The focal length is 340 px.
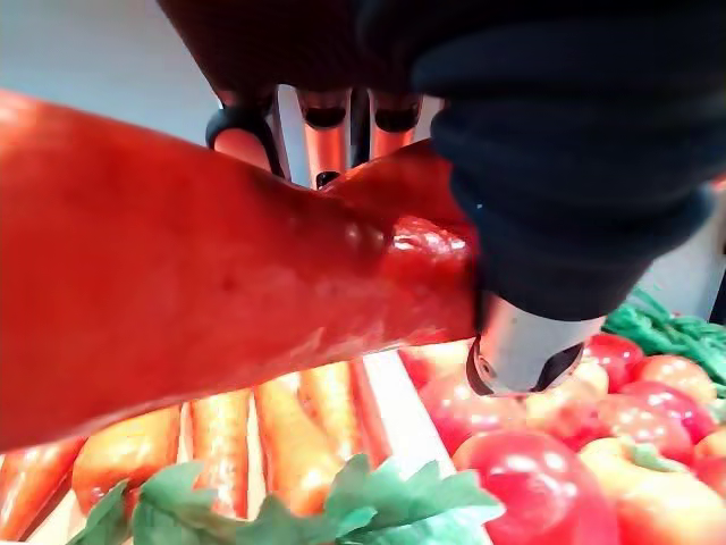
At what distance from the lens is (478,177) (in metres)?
0.061

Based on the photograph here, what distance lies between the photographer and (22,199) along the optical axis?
0.148ft

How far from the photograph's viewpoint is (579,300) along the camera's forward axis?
2.73 inches

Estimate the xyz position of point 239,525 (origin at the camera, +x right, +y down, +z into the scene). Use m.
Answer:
(-0.045, 0.081, 0.114)

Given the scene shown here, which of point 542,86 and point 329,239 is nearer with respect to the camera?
point 542,86

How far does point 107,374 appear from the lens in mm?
53

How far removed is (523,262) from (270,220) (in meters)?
0.050

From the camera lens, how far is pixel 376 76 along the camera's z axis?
70 millimetres

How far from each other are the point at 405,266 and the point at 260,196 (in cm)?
3.5

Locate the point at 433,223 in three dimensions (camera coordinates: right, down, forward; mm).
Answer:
(16, -16, 93)

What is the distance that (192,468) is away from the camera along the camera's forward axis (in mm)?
127

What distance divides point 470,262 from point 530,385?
0.039 m

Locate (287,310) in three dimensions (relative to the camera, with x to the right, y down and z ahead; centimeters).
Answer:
(-1.8, 0.5, 6.9)

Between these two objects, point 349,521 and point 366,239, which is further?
point 349,521

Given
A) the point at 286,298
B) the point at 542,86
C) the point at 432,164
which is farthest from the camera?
the point at 432,164

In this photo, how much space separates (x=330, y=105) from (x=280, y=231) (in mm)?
75

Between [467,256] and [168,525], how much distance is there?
12.3cm

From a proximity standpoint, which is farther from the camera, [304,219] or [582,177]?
[304,219]

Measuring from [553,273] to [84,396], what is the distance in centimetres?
8.2

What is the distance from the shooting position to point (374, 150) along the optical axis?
140 mm

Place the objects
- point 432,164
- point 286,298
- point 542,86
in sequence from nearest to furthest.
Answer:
point 542,86 → point 286,298 → point 432,164

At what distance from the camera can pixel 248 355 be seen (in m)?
0.068

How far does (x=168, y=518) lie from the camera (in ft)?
0.356
